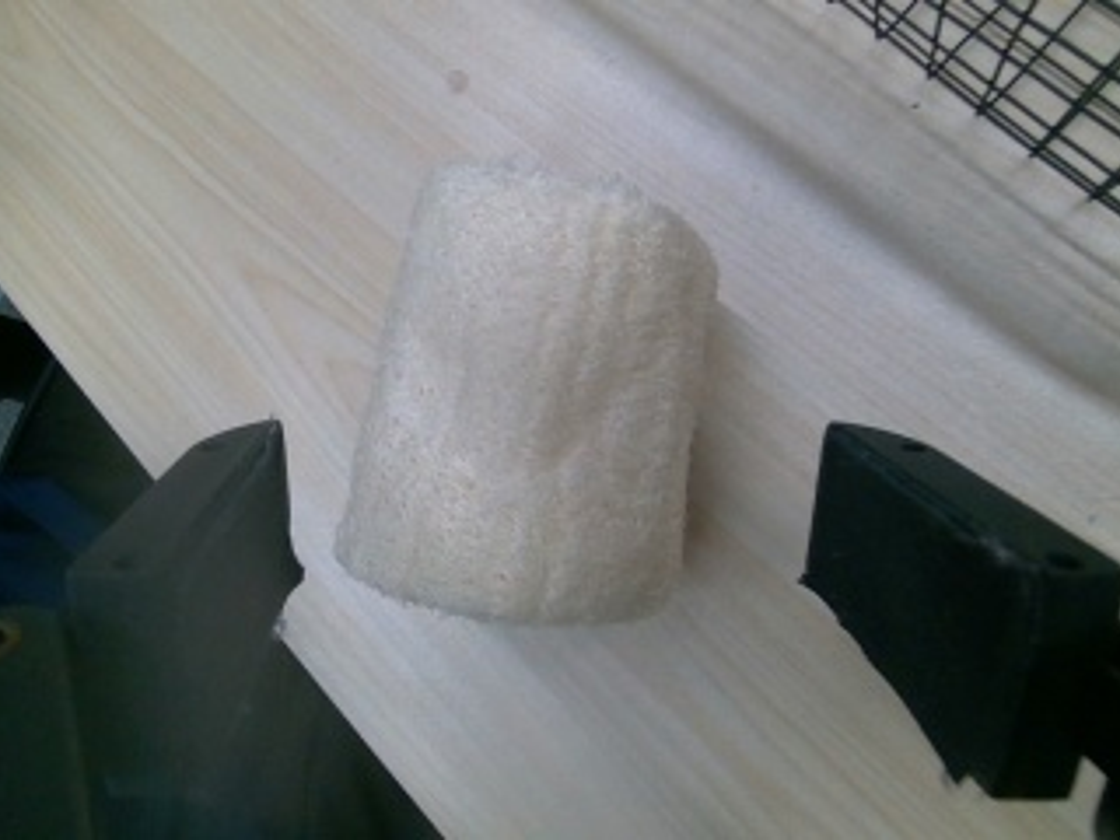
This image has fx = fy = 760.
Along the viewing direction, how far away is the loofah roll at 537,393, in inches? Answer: Approx. 4.9 in.
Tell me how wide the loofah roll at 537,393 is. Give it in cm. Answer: Approx. 5.8 cm.
